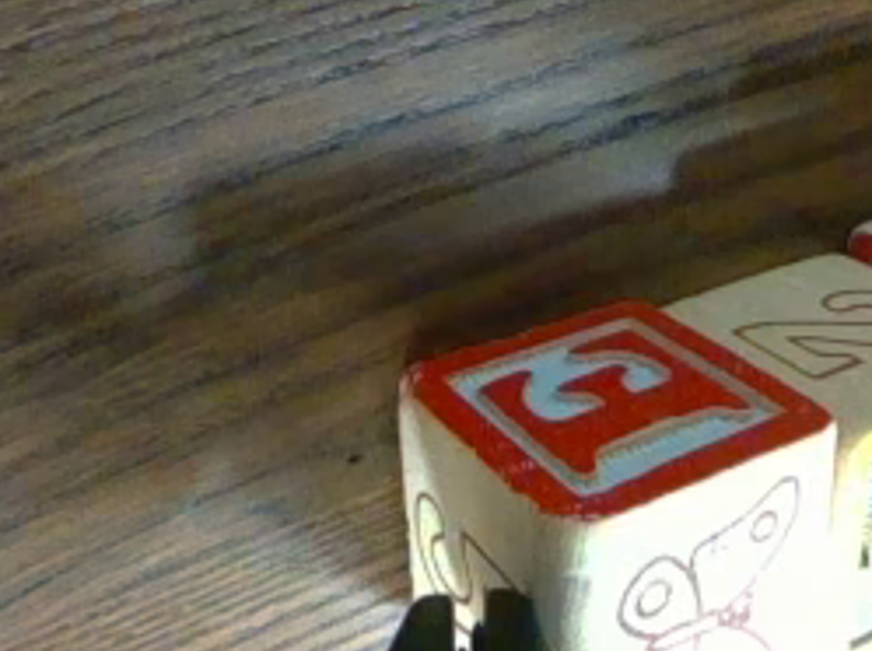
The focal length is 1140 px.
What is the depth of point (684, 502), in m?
0.091
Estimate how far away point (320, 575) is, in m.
0.115
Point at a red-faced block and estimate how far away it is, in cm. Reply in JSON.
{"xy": [621, 460], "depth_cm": 9.4}
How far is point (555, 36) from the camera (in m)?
0.108
